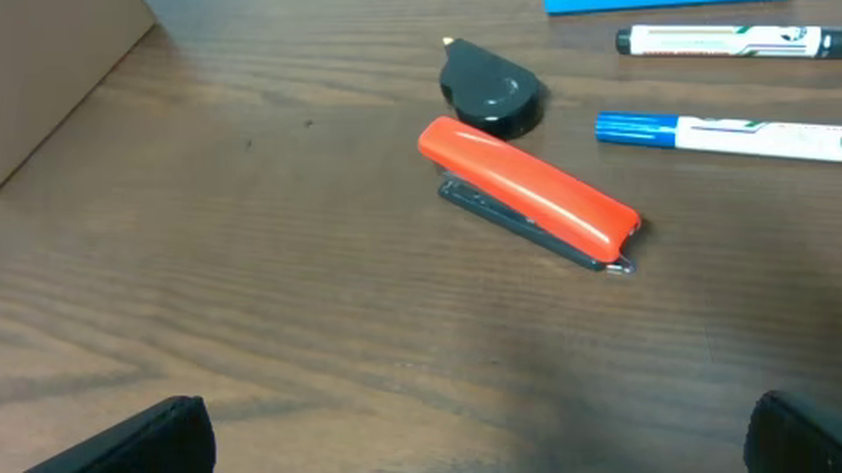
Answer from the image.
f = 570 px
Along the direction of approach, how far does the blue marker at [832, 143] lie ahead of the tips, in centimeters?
16.5
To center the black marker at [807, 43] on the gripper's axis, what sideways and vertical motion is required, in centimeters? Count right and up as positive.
16.7, 3.8
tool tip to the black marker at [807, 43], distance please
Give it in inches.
11.2
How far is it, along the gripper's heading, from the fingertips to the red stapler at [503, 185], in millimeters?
153
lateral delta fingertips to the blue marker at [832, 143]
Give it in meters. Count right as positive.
0.153
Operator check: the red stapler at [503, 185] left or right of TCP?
right
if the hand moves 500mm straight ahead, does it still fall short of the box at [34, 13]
No
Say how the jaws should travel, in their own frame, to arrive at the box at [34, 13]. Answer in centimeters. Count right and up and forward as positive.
-29.4, 4.5, 32.7
